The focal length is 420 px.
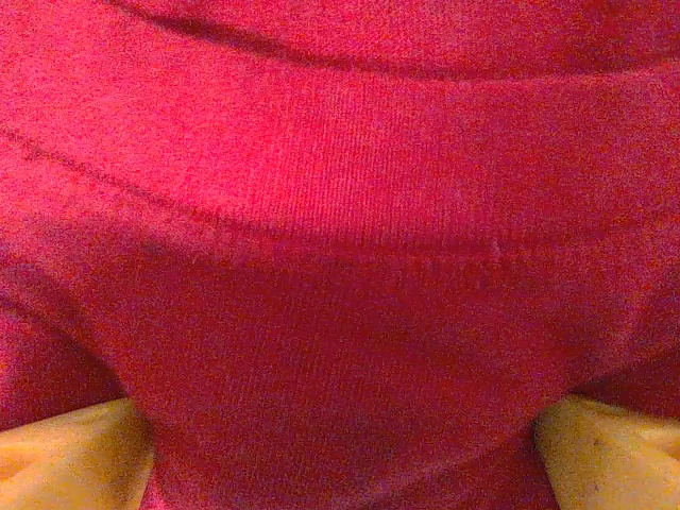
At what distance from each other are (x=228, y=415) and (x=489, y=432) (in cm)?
4.9

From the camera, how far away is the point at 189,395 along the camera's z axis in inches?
2.97

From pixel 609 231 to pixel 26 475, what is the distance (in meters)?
0.101

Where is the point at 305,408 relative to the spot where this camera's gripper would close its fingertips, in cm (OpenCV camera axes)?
(-0.8, -0.8, -1.9)

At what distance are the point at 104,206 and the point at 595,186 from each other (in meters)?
0.084

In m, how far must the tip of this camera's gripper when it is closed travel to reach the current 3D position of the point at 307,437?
0.019

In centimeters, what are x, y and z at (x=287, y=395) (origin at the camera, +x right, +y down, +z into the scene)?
(-1.0, 2.5, 7.3)

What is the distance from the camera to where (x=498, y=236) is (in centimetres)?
6.9

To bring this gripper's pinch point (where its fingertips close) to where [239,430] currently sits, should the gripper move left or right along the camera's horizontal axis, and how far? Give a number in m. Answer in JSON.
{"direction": "left", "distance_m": 0.020}

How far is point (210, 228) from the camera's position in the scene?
6.9 centimetres

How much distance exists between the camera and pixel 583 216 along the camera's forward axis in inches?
2.77

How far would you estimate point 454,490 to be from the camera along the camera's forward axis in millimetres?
83

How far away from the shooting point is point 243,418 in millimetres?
75

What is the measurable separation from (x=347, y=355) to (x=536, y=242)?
3.7 centimetres

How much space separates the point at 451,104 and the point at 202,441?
77 millimetres

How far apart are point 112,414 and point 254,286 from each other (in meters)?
0.041

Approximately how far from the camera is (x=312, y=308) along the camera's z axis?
7.1 cm

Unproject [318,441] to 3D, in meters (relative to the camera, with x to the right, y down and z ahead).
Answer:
(-0.005, 0.034, 0.076)

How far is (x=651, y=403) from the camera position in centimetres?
8.1

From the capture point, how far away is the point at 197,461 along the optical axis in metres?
0.080

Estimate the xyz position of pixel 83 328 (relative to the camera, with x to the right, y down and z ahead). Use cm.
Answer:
(-5.0, 1.4, 7.8)
